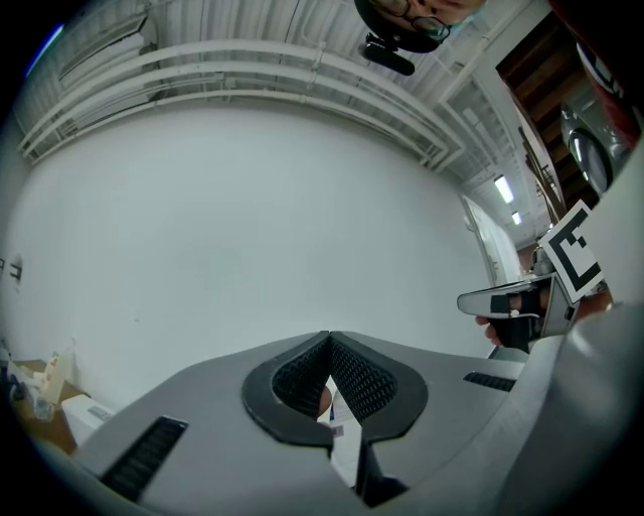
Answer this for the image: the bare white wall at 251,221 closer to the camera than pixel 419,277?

Yes.

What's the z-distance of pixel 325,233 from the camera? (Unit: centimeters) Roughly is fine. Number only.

66

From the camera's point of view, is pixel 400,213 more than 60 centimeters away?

Yes.

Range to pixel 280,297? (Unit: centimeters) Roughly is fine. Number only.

50

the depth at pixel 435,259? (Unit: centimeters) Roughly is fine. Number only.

89

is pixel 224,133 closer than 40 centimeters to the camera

No.

